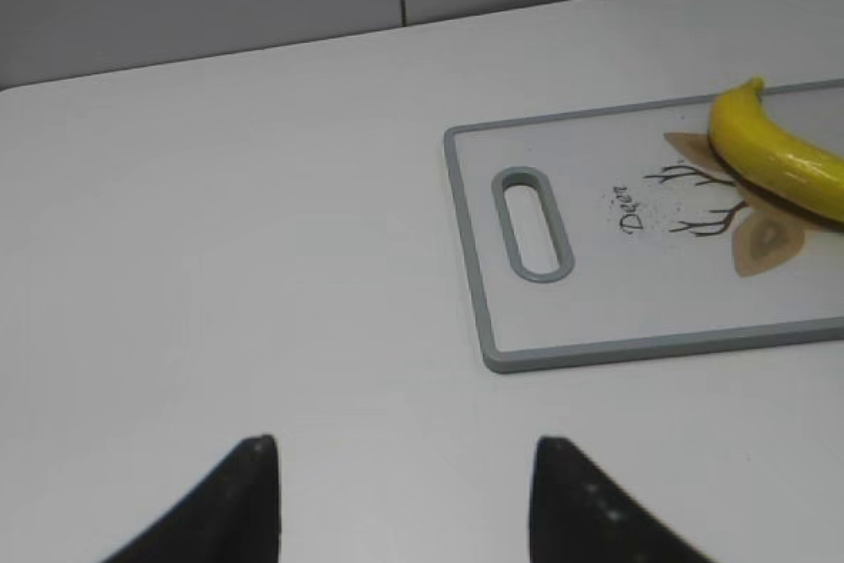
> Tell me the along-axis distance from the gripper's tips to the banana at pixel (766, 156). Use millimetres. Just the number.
353
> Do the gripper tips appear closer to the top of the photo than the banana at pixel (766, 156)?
no
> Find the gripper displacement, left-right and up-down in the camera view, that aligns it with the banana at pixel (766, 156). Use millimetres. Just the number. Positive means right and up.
234, 3
